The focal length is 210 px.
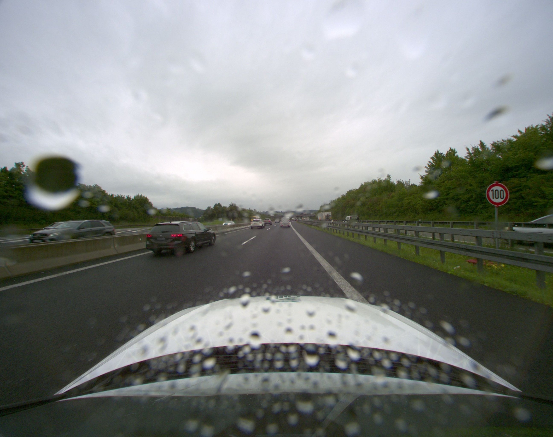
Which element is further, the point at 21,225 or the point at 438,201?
the point at 21,225

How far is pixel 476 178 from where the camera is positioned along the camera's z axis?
26.3m

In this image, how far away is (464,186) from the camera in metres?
26.2

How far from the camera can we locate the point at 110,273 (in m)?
6.06

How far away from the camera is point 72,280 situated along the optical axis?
17.7 ft

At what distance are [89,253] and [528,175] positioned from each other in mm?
33964

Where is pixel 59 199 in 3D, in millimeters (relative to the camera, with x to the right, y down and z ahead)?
(-46090, -3660, 43178)

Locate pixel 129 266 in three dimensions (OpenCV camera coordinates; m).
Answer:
(-5.01, 1.62, 6.88)

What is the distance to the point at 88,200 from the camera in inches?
1960

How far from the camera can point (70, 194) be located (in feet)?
151

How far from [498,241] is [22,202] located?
6096 cm

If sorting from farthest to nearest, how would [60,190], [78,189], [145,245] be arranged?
[78,189]
[60,190]
[145,245]

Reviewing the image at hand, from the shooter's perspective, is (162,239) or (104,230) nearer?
(162,239)

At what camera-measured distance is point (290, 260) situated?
756 cm

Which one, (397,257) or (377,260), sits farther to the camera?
(397,257)

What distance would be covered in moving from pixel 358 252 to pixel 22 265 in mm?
11241

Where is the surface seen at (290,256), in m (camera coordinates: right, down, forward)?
(0.41, 1.53, 8.26)

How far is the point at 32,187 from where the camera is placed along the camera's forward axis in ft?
126

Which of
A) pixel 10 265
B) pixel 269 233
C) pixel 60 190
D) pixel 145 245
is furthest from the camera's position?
pixel 60 190

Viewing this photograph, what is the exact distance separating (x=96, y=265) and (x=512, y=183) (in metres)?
33.8

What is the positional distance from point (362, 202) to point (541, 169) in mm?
41853

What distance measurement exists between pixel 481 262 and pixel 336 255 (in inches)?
169

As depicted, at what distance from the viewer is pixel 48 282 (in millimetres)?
5182
